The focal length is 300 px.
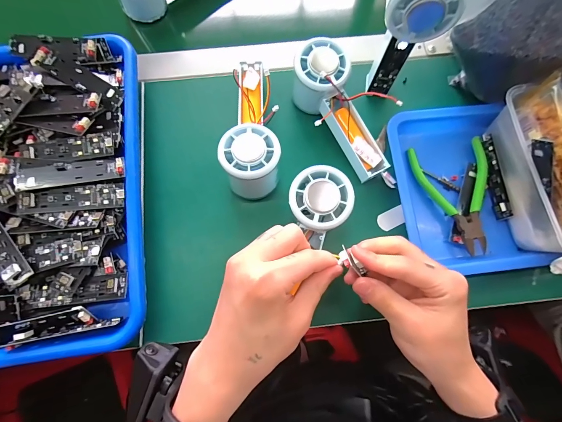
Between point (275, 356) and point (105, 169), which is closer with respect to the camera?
point (275, 356)

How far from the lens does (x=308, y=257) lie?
0.705ft

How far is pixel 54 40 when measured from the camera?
325 mm

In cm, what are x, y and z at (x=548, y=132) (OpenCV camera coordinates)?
(23.6, -6.9, 26.2)

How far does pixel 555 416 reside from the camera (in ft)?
2.310

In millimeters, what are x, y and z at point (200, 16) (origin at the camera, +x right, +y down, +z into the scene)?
(-120, -292, 447)

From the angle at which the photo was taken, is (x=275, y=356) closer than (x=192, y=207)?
Yes

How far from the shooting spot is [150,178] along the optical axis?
1.081 ft

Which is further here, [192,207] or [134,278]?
[192,207]

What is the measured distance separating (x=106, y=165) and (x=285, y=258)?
209 millimetres

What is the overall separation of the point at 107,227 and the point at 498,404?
371 millimetres

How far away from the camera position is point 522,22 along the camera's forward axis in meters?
0.261

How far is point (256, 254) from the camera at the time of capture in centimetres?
21.0

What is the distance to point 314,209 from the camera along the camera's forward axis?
26.3cm

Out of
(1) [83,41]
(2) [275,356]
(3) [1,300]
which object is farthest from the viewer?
(1) [83,41]

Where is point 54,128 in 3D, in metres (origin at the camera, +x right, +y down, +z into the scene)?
(-0.224, -0.082, 0.294)

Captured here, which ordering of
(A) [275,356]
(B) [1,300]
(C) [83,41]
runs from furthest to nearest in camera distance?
(C) [83,41] → (B) [1,300] → (A) [275,356]

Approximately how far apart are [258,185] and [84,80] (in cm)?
21.5

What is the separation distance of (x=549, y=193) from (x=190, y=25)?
1.625 feet

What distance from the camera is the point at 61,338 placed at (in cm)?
26.3

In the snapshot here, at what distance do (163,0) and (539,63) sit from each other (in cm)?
42.5

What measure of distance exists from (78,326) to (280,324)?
19.5cm

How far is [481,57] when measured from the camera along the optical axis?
0.926ft
